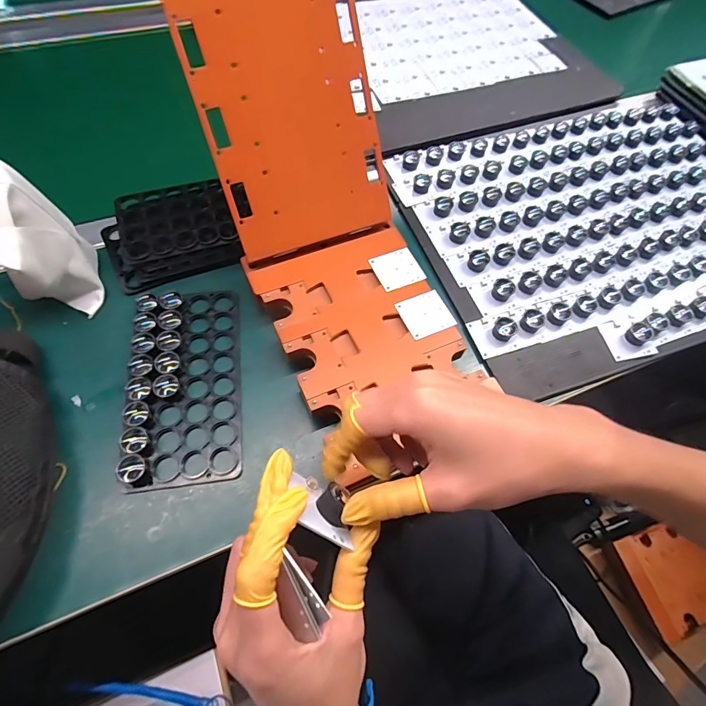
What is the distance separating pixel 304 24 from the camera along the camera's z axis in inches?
13.97

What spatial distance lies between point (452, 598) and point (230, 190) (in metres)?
0.46

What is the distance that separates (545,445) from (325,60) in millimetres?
369

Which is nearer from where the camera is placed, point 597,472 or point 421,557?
point 597,472

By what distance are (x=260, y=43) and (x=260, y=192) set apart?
11.7 cm

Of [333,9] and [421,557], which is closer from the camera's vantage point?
[333,9]

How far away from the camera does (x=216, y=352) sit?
406mm

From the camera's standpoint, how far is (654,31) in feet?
3.78

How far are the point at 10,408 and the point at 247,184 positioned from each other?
0.926ft

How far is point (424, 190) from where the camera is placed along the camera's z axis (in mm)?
518

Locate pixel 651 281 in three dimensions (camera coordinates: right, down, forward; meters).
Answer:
(0.335, -0.080, 0.463)

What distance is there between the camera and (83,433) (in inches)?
14.47

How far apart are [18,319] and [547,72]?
2.668ft

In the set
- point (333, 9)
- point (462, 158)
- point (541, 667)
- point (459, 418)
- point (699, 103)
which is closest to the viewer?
point (459, 418)

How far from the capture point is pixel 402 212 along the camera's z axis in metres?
0.51

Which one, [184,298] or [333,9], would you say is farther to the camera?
[184,298]

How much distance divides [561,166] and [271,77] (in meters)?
0.41

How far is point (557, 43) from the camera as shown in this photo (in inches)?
26.97

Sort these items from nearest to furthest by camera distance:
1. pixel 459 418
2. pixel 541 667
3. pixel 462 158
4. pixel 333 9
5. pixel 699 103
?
pixel 459 418 → pixel 333 9 → pixel 541 667 → pixel 462 158 → pixel 699 103

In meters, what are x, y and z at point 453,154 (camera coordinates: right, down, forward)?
(0.135, -0.267, 0.555)

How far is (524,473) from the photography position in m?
0.21

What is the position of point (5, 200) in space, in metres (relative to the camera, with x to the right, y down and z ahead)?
(-0.285, -0.124, 0.338)

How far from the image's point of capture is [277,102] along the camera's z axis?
1.203 ft
